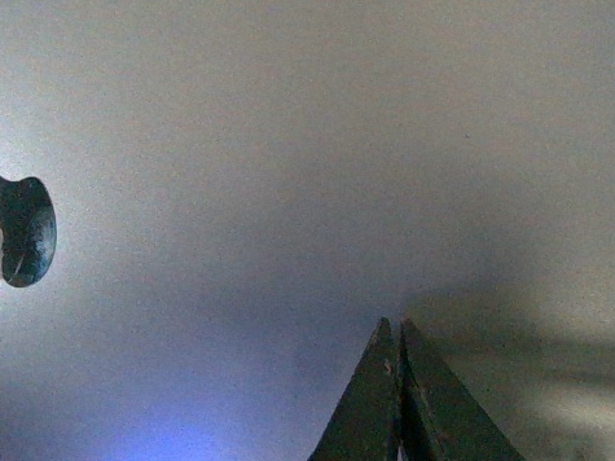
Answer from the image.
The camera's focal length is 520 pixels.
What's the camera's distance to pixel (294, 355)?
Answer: 106 mm.
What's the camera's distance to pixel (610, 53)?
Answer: 98 mm.
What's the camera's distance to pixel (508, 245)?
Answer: 100 mm.
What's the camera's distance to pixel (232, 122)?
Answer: 108 mm.
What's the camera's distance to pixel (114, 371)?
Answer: 111 mm.
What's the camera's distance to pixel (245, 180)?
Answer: 108 mm.
